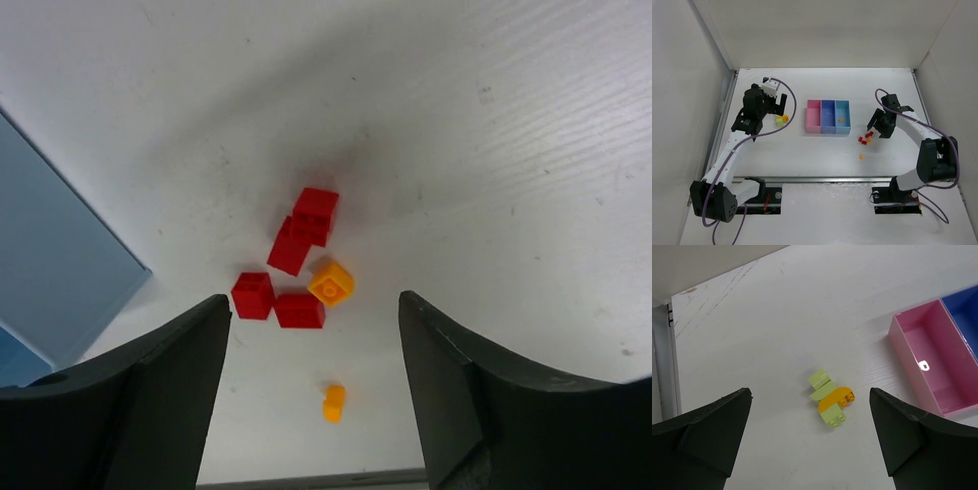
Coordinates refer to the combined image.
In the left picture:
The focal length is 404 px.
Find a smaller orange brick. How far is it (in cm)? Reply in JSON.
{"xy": [333, 402], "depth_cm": 24.8}
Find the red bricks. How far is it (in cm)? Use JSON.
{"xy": [289, 246], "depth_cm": 17.9}
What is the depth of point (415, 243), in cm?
18.2
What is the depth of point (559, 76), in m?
0.133
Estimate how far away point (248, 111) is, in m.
0.162
